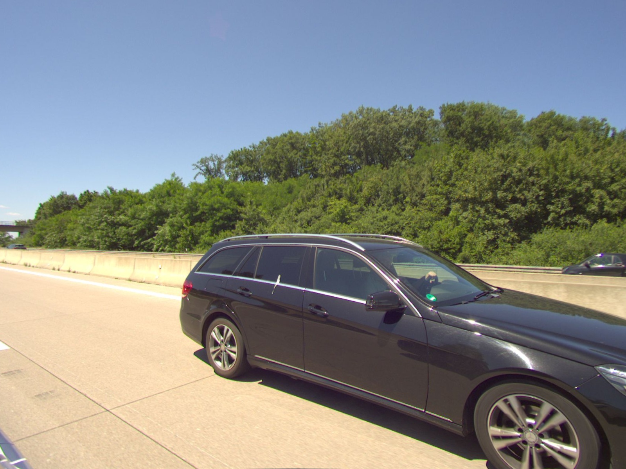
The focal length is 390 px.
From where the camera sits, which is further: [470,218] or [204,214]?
[204,214]

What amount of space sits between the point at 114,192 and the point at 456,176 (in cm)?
5420

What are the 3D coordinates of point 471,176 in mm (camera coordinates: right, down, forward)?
(12527, -4467, 31493)

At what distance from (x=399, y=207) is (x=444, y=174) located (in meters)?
4.74

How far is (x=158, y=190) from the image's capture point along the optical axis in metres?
61.0

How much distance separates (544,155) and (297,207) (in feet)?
77.4

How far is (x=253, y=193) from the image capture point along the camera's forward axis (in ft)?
188

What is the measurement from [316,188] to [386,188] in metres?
12.2

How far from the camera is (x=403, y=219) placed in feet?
113

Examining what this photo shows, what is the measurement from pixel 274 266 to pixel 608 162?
3190 cm

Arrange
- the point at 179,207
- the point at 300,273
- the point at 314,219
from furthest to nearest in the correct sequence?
the point at 179,207 → the point at 314,219 → the point at 300,273

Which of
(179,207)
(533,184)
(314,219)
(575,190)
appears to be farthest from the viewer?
(179,207)

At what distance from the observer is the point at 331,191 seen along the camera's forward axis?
1641 inches

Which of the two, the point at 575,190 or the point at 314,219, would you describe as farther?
the point at 314,219

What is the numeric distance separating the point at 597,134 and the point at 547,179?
12.5 meters

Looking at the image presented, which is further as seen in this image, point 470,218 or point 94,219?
point 94,219

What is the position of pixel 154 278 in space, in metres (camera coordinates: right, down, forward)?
(-5.02, 1.36, 12.15)

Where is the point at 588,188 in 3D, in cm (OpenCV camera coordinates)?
(1967, -321, 2886)

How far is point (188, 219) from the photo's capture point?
180ft

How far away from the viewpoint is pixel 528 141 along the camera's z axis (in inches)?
1418

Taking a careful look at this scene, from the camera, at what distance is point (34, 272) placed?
58.4 feet

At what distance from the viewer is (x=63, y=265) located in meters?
17.9

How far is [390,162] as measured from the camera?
71386 millimetres
